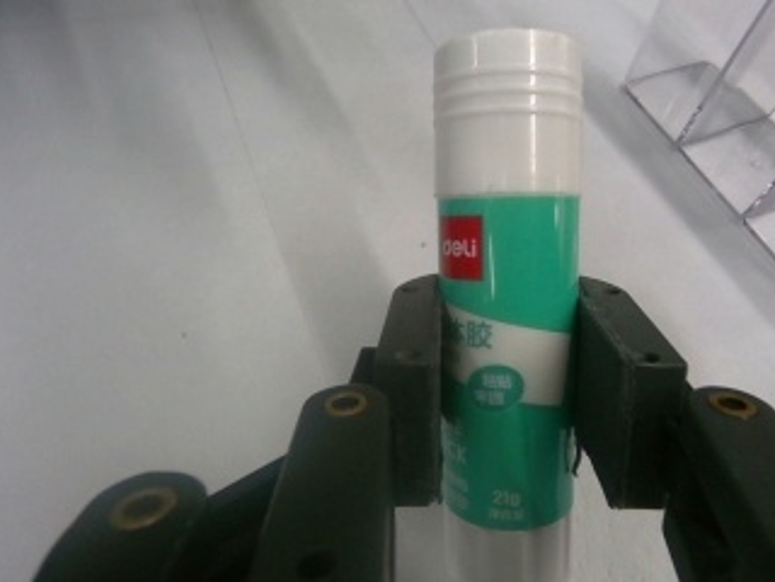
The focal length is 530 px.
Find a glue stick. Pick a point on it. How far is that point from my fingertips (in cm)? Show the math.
Where the fingertips would meet: pixel (501, 321), depth ≈ 11.2 cm
Glue stick: pixel (507, 71), depth ≈ 8.4 cm
Ahead = object depth - fingertip depth = 8.4 - 11.2 = -2.8 cm
Right of the fingertips ≈ -0.1 cm
Down from the fingertips ≈ -4.1 cm
Distance = sqrt(ahead^2 + right^2 + down^2) = sqrt((-2.8)^2 + (-0.1)^2 + (-4.1)^2) = 5.0 cm
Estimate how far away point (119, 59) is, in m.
0.209
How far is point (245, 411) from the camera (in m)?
0.147
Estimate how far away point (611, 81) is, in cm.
24.2
